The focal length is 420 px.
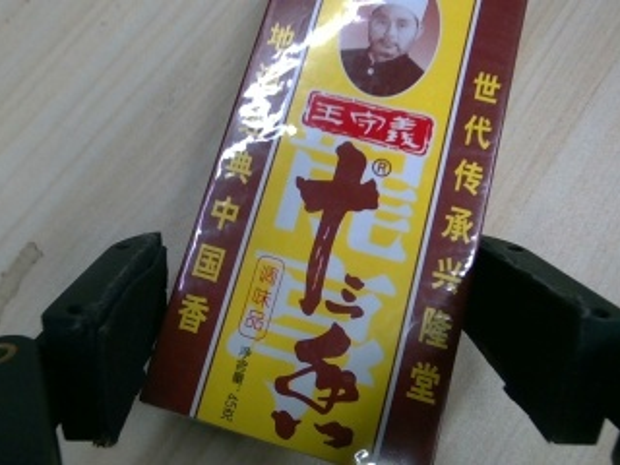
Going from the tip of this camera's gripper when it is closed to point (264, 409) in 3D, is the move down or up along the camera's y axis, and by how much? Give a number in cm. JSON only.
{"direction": "down", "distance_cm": 2.5}

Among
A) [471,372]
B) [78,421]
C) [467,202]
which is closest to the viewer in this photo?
[78,421]

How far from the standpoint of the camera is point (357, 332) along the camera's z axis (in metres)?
0.078

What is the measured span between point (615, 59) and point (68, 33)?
0.161 metres

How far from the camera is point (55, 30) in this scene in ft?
0.399

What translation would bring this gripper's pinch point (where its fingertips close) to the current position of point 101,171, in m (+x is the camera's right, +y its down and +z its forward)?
(-0.059, -0.025, 0.001)

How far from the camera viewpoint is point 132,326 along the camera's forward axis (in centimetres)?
7.1

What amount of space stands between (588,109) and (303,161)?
0.091 metres

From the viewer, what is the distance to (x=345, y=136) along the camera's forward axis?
8.3 centimetres

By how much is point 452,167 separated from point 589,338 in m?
0.036

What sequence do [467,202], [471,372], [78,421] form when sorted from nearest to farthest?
[78,421] → [467,202] → [471,372]

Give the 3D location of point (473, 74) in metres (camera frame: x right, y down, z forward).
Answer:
(0.032, -0.031, 0.086)

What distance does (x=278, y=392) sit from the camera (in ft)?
0.250

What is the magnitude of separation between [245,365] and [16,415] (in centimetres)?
3.8

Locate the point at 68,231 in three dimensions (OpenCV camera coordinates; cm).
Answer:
(-6.7, 0.0, 11.1)

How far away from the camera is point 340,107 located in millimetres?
84

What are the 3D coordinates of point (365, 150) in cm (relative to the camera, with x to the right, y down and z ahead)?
(1.1, -1.6, 8.3)

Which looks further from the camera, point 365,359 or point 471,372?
point 471,372

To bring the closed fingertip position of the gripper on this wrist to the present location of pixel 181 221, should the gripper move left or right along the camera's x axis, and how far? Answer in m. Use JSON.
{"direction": "left", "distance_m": 0.036}

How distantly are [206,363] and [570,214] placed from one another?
10.2cm

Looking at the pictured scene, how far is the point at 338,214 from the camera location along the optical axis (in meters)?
0.081

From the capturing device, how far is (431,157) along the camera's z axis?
0.273ft

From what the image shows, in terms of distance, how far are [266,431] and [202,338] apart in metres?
0.020

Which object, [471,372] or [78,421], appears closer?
[78,421]

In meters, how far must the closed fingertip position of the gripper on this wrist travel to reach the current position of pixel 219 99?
0.053

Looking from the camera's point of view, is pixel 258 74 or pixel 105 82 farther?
pixel 105 82

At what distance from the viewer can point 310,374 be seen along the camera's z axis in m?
0.077
